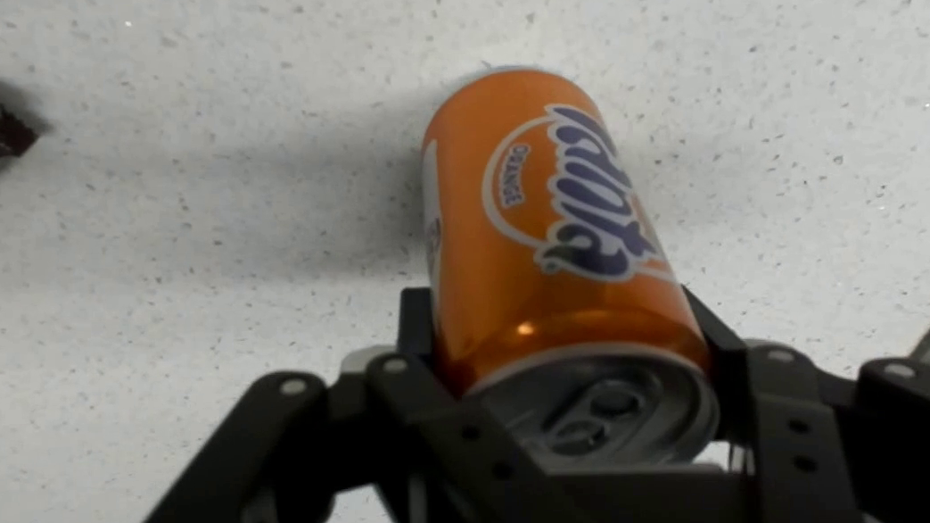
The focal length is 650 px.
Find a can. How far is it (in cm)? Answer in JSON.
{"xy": [571, 345], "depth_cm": 12.2}
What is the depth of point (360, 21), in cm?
17.7
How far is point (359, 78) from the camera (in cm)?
18.8
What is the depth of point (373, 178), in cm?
21.1
